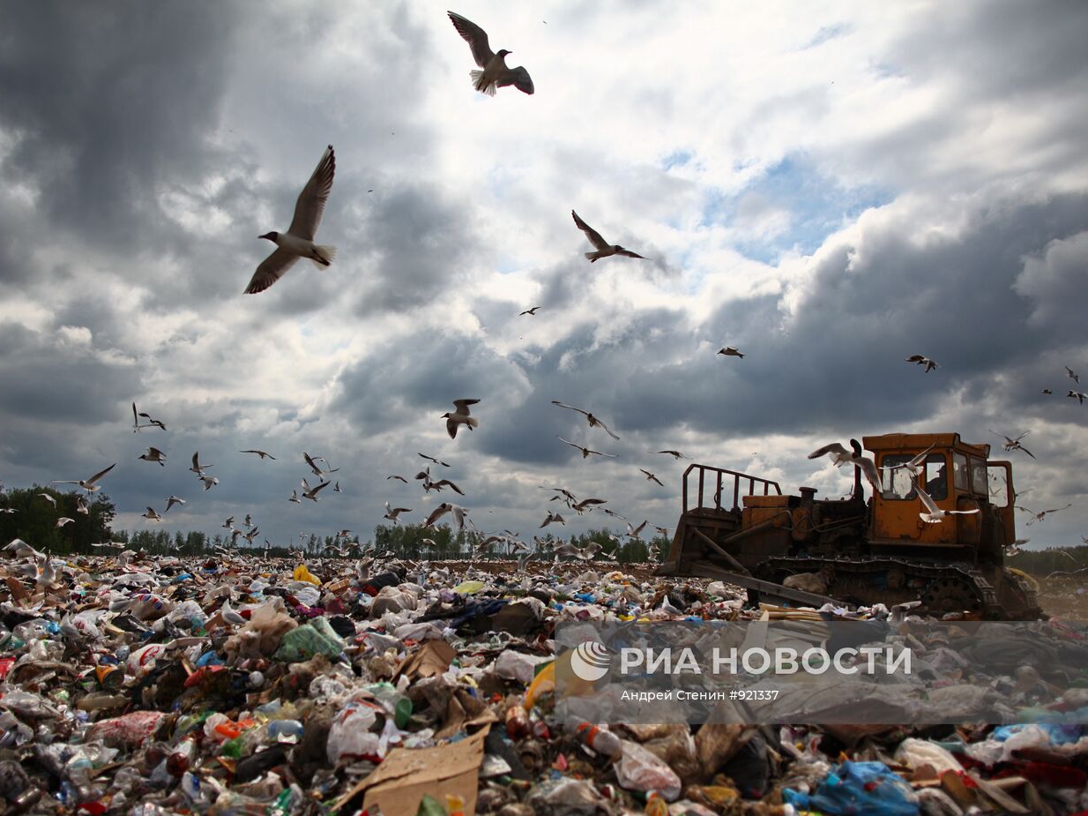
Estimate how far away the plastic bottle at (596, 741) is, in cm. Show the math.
Edge pixels: (576, 729), (623, 751)
Actual span ~ 26.9 cm
Span in the image = sqrt((623 - 576)**2 + (751 - 729)**2) = 52 px
Focal length ~ 720 px
Distance from the camera = focal length * actual span / span in the image = 720 * 26.9 / 52 = 372.5 cm
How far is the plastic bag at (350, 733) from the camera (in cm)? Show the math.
Edge pixels: (353, 703), (353, 759)
Actual span ~ 29.5 cm
Span in the image = 759 - 703 = 56 px
Distance from the camera = focal length * actual span / span in the image = 720 * 29.5 / 56 = 379.3 cm
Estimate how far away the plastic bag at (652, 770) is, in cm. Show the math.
Edge pixels: (614, 764), (681, 782)
Actual span ~ 34.0 cm
Span in the image = sqrt((681 - 614)**2 + (782 - 764)**2) = 69 px
Distance from the camera = focal length * actual span / span in the image = 720 * 34.0 / 69 = 354.8 cm
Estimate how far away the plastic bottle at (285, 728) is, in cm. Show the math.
Edge pixels: (266, 729), (303, 730)
Actual span ~ 21.2 cm
Span in the image = sqrt((303 - 266)**2 + (730 - 729)**2) = 37 px
Distance from the camera = focal length * actual span / span in the image = 720 * 21.2 / 37 = 412.5 cm
